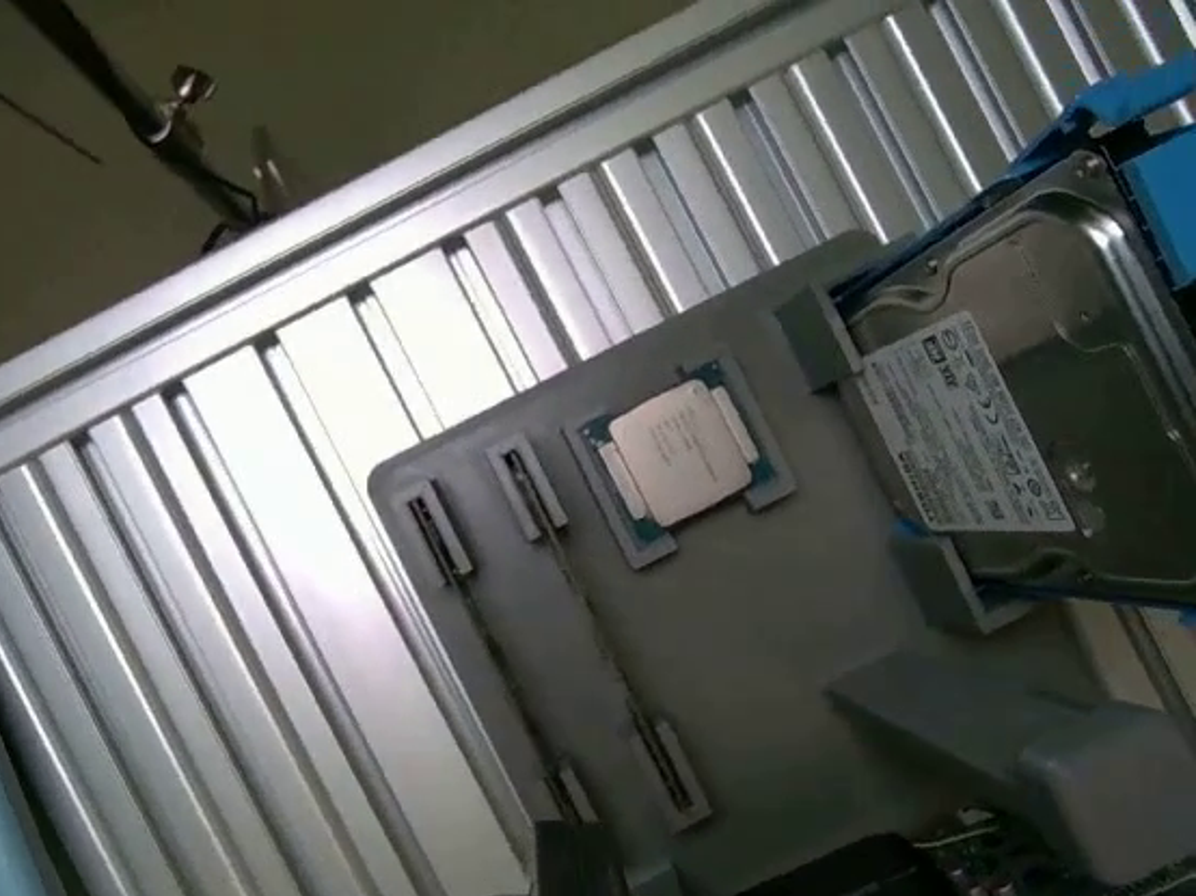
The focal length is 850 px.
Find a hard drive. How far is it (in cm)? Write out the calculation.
Position in the image: (1024, 432)
Opposite edges: (954, 231), (1127, 599)
Apparent span = √((1127 - 954)² + (599 - 231)²) = 407 px
True span ≈ 10.0 cm
Distance = focal length × true span / apparent span = 850 × 10.0 / 407 = 20.9 cm
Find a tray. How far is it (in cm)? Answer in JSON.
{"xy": [786, 627], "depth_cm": 30.7}
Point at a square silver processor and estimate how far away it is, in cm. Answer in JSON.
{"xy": [678, 458], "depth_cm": 29.4}
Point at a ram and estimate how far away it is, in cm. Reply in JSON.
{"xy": [592, 631], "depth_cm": 30.7}
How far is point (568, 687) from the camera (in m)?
0.31
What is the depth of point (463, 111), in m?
1.21
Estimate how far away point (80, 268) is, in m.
1.24
